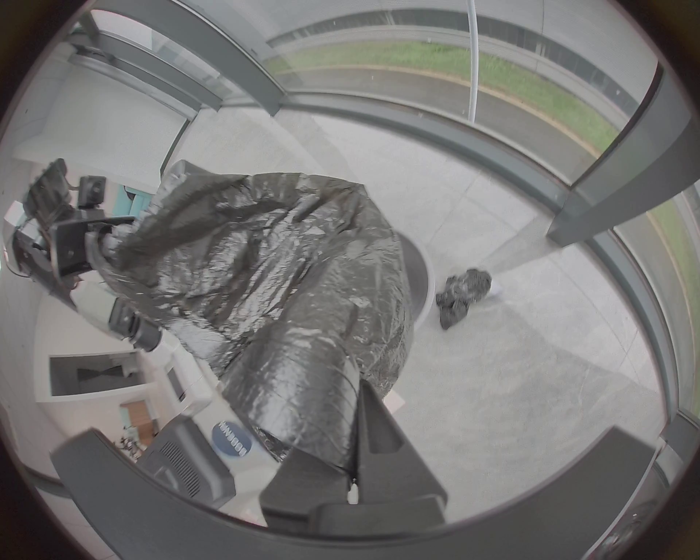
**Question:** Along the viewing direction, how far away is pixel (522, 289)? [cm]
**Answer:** 39.9 cm

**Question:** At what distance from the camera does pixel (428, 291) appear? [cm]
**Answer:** 28.4 cm

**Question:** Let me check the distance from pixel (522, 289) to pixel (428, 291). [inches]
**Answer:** 14.5 in

